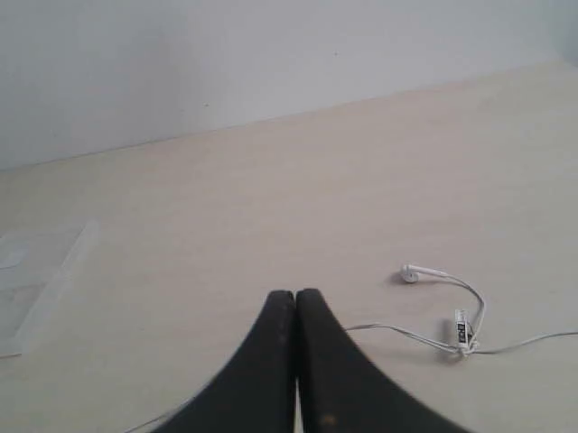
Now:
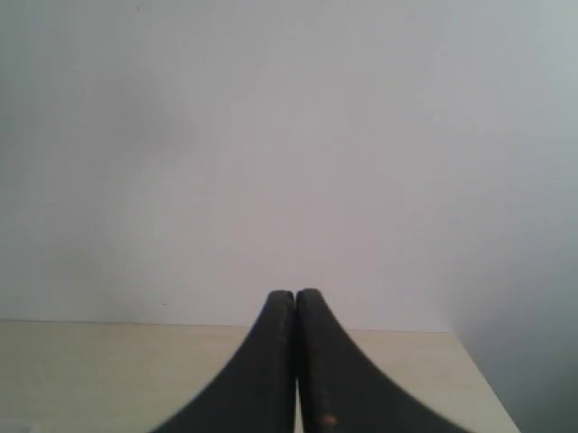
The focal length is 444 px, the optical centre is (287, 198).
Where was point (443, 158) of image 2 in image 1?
out of view
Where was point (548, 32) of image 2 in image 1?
out of view
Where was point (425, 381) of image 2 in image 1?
[537, 105]
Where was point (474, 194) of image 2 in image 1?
out of view
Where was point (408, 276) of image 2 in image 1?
out of view
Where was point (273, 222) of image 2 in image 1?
out of view
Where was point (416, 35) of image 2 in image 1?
out of view
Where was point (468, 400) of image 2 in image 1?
out of view
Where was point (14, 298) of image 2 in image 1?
[50, 130]
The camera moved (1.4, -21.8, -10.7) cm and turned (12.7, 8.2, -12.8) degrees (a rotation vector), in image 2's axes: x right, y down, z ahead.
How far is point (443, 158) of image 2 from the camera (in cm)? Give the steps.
In image 1: out of view, so can't triangulate
Estimated depth: about 69.1 cm
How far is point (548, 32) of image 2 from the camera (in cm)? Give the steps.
In image 1: out of view, so can't triangulate
Estimated depth: about 62.3 cm
